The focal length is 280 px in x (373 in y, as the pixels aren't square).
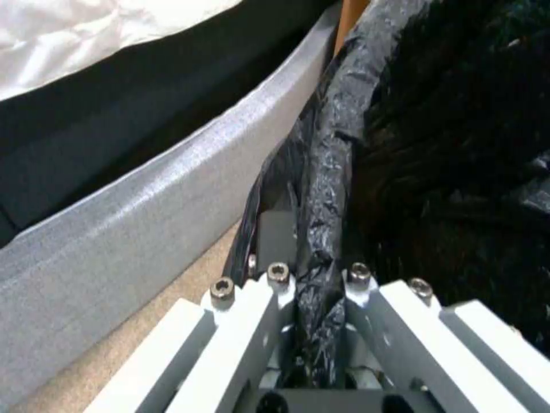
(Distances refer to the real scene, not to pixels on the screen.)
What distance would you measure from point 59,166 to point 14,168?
0.040 meters

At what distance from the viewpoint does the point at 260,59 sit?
21.82 inches

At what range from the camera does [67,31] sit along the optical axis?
0.246m

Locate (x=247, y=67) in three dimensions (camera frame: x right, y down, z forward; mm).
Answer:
(-49, -197, 531)

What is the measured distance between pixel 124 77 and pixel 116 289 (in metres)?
0.226

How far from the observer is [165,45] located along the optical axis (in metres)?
0.375

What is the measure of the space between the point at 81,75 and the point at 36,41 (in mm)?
69

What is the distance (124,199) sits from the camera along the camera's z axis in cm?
36.7

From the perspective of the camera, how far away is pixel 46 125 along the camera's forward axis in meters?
0.294

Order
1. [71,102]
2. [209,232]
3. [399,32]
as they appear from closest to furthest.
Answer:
[399,32]
[71,102]
[209,232]

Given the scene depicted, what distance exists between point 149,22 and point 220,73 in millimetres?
187

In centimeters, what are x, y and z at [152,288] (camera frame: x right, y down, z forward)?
(-20.4, 10.4, 46.7)

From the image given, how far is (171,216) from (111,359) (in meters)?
0.191

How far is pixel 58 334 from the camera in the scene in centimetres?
37.0

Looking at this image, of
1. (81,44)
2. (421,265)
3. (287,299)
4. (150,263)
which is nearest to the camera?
(287,299)

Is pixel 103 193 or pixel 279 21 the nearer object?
pixel 103 193

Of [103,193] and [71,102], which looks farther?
[103,193]

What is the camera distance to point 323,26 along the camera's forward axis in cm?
72.5

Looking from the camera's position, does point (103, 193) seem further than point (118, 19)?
Yes

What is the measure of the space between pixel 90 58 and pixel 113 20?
0.036 m

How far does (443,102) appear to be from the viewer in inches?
7.10

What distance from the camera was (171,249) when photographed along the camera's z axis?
46.1cm

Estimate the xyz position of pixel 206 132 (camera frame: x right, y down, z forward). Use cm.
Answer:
(-10.9, -8.9, 45.5)
